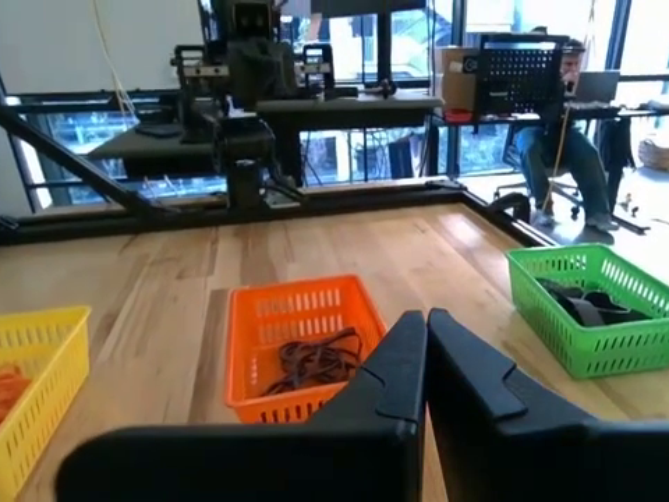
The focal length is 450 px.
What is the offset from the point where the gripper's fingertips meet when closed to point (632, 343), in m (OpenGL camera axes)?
(0.207, -0.053, -0.217)

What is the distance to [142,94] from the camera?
250.6cm

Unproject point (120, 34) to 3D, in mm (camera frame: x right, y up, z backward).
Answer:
(-1068, 1094, -2409)

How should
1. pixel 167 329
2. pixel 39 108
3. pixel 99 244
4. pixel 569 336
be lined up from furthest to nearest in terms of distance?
pixel 39 108, pixel 99 244, pixel 167 329, pixel 569 336

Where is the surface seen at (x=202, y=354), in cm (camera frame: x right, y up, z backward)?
(-11.5, -9.3, -41.9)

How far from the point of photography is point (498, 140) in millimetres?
3462

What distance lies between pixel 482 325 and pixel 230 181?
456 millimetres

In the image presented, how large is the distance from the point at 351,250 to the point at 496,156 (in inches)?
128.19

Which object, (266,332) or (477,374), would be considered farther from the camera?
(266,332)

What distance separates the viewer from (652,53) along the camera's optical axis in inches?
144.21

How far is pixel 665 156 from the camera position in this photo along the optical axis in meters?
3.89

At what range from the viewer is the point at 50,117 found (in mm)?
2856

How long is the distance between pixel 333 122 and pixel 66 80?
2.18 meters

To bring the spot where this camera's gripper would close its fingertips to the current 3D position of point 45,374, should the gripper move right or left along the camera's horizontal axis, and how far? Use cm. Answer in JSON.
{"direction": "left", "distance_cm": 21.0}

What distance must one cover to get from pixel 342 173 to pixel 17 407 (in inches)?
131.43

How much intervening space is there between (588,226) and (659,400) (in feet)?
9.81

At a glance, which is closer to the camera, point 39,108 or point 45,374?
point 45,374

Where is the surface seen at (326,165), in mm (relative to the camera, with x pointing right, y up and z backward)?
(-46, 658, -3515)

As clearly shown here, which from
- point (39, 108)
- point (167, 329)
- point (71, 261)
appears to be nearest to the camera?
point (167, 329)

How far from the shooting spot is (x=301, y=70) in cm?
56.8

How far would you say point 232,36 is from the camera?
1.814 feet

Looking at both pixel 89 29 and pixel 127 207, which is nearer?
pixel 127 207

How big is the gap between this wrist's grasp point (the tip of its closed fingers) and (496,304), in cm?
38.6

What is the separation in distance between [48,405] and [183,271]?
27.5 cm

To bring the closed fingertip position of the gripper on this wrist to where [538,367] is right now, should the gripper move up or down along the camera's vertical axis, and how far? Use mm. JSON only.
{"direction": "down", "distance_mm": 80}

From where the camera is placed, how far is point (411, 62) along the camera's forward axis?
3.28 metres

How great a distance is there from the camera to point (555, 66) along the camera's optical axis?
94.81 inches
